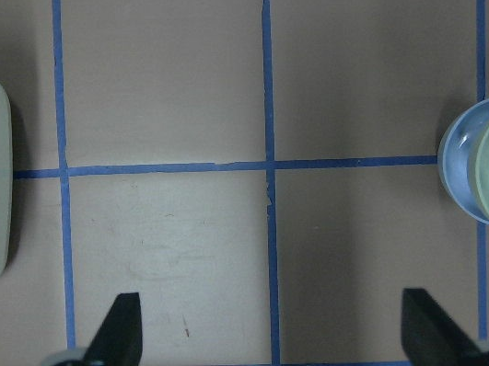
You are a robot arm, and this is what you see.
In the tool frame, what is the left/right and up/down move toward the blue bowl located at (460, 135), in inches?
right by 8.6 in; up by 1.5 in
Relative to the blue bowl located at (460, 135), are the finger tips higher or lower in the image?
lower
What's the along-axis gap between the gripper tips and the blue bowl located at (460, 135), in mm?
289 mm
